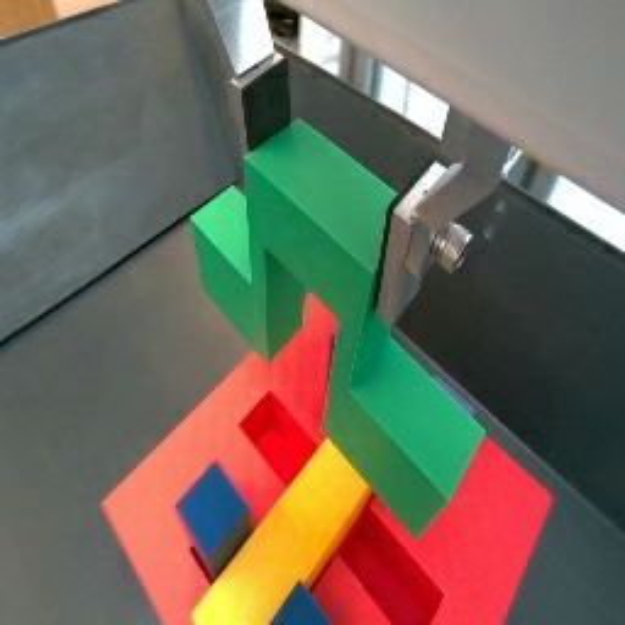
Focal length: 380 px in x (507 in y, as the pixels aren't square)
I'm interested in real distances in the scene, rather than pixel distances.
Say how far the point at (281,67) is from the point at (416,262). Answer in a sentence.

The straight-line distance between the point at (281,67) and the point at (416,262) is 7.8 cm.

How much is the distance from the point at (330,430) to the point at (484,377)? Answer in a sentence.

The point at (484,377) lies at a distance from the point at (330,430) of about 22.9 cm.

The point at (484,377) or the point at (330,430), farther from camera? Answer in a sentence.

Seen from the camera, of the point at (484,377) and the point at (330,430) the further one is the point at (484,377).

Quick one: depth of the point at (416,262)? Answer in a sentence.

Looking through the camera, the point at (416,262) is about 11.0 cm away.

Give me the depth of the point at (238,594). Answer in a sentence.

From where the picture was taken, the point at (238,594) is about 21.3 cm away.

